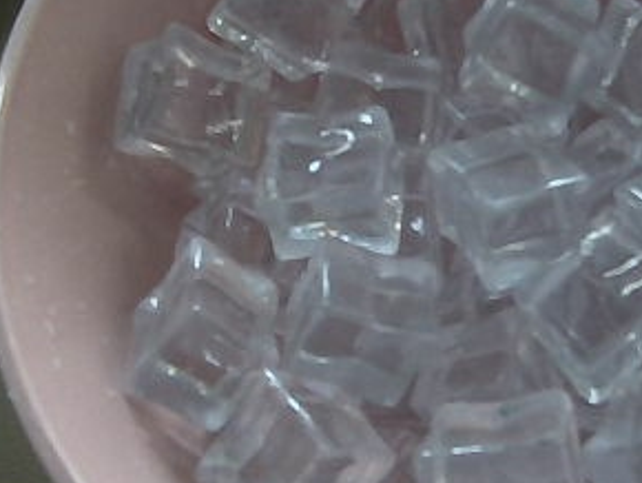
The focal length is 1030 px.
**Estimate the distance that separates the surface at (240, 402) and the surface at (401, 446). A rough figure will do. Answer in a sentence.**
The segment joining the surface at (240, 402) and the surface at (401, 446) has a length of 3 centimeters.

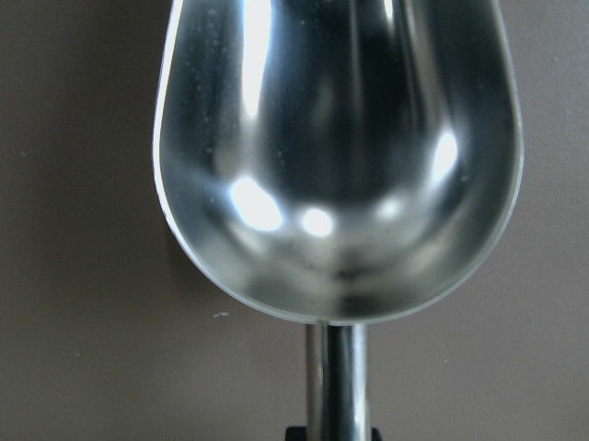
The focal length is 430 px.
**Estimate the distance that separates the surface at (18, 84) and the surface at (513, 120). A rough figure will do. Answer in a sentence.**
The segment joining the surface at (18, 84) and the surface at (513, 120) has a length of 17 centimeters.

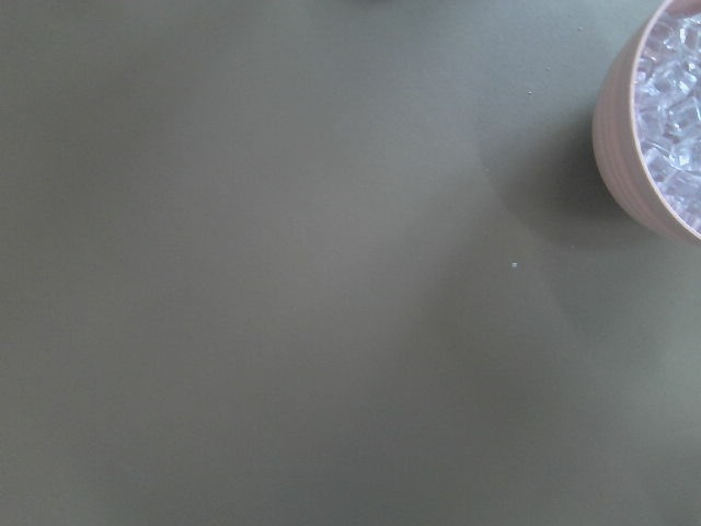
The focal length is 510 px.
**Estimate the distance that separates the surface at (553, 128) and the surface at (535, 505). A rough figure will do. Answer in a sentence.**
The segment joining the surface at (553, 128) and the surface at (535, 505) has a length of 32 centimeters.

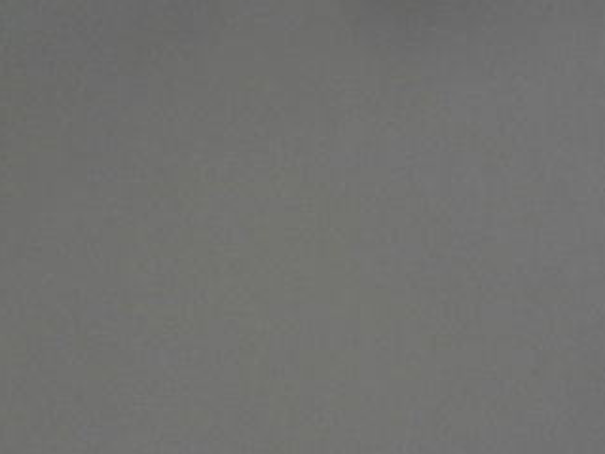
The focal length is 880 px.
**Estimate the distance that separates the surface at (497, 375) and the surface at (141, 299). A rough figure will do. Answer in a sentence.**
The segment joining the surface at (497, 375) and the surface at (141, 299) has a length of 15 centimeters.

